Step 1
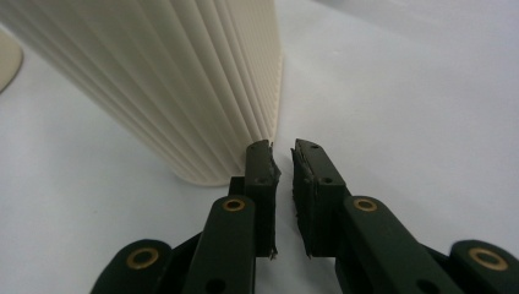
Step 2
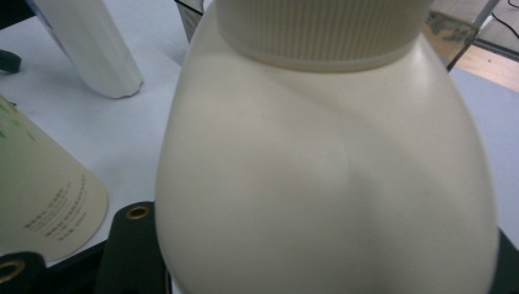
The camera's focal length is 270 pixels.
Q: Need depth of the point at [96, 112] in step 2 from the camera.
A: 0.297 metres
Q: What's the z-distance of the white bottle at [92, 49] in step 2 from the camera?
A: 0.255 metres
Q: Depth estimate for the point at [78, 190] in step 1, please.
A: 0.130 metres
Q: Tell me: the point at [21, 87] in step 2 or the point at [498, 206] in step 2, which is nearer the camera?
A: the point at [498, 206] in step 2
